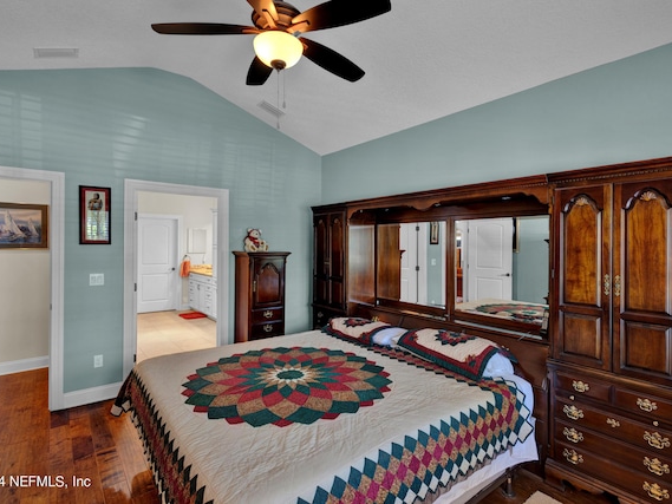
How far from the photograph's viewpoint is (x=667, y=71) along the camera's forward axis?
2.21 metres

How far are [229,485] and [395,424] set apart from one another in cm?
78

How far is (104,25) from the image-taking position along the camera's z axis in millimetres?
2798

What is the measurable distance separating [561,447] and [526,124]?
2326mm

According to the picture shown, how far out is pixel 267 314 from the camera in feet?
14.4

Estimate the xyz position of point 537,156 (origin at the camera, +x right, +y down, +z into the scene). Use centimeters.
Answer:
(156, -74, 282)

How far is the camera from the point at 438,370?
2503 mm

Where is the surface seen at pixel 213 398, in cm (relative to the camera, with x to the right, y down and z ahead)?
(-67, 80, 201)

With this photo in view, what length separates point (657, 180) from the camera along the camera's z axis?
6.26 ft

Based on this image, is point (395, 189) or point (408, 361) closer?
point (408, 361)

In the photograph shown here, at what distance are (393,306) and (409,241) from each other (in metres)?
0.70

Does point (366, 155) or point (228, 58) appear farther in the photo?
point (366, 155)

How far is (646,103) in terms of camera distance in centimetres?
229

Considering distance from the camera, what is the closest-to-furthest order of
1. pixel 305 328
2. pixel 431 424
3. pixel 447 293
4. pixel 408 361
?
pixel 431 424 < pixel 408 361 < pixel 447 293 < pixel 305 328

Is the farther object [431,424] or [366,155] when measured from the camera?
[366,155]

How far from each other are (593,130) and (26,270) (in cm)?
580

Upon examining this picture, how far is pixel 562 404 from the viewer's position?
2312 millimetres

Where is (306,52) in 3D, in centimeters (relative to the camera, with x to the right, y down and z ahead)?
(-16, -111, 204)

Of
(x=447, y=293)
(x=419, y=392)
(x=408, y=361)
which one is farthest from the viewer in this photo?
(x=447, y=293)

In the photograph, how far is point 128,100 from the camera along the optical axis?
3.71m

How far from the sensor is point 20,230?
433cm

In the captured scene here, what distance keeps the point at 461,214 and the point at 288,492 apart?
2.59m

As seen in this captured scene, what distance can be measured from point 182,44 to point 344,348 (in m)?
3.04
